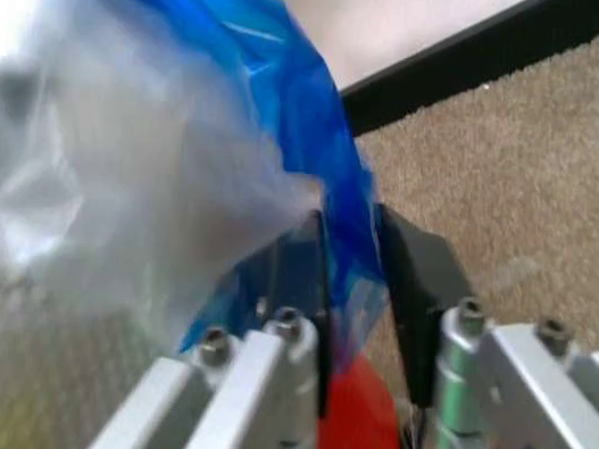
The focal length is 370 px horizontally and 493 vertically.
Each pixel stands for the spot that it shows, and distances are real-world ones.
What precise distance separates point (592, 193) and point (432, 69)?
174 mm

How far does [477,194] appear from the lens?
0.32 m

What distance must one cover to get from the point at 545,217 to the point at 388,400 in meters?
0.16

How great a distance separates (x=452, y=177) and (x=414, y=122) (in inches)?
3.32

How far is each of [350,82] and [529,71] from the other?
0.589 ft

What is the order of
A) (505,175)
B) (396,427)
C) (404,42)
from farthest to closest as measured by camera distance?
1. (404,42)
2. (505,175)
3. (396,427)

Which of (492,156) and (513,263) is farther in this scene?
(492,156)

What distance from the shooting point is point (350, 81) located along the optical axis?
422 mm

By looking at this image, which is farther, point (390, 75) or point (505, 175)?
point (390, 75)

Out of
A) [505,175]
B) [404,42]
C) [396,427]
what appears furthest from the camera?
[404,42]

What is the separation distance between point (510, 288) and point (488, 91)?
171mm

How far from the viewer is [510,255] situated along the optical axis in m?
0.28

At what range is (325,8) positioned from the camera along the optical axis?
1.242ft

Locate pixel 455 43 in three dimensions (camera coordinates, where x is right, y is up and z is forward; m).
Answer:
(0.153, 0.133, 0.358)

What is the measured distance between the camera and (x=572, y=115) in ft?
0.98

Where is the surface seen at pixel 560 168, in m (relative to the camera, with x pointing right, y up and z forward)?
(0.209, 0.033, 0.286)

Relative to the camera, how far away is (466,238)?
12.12 inches

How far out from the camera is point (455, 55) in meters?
0.36

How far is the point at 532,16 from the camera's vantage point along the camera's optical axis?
1.062ft

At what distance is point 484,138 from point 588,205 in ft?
0.34

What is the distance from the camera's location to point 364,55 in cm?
39.8

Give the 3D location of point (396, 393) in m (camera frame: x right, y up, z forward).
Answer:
(0.076, -0.099, 0.285)

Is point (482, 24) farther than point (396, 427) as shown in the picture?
Yes
